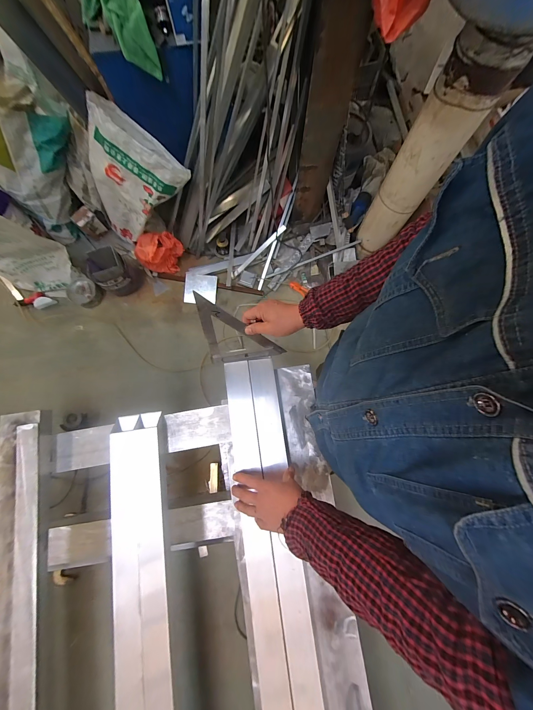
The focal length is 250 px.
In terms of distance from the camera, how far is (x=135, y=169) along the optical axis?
1.086m

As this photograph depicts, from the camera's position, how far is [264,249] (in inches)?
58.73

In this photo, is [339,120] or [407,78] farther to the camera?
[407,78]

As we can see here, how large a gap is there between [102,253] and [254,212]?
0.871m

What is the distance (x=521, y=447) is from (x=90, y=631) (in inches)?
74.61

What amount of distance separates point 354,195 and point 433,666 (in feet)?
6.045

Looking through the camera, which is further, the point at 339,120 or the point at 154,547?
the point at 339,120

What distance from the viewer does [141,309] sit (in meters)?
1.504

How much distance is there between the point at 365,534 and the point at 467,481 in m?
0.244

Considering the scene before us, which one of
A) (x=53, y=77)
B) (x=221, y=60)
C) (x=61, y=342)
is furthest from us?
(x=61, y=342)

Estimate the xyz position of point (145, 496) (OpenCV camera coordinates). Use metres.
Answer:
(-0.297, 0.350, 0.621)

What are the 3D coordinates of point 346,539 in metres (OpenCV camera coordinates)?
(0.113, 0.261, 0.357)

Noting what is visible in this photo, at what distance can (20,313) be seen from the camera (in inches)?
57.15

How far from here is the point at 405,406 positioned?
234 millimetres

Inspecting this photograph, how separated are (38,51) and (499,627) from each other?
180.3cm

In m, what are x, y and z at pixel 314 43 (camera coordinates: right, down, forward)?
(0.152, -0.981, 0.795)

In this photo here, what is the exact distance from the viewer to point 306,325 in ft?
1.711

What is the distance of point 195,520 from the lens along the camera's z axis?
2.510 feet

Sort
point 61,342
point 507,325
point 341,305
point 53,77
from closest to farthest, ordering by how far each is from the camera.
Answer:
point 507,325
point 341,305
point 53,77
point 61,342

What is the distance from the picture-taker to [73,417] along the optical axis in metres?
1.319

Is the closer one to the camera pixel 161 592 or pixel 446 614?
pixel 446 614

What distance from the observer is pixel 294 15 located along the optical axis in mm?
882

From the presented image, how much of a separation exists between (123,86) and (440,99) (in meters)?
1.175
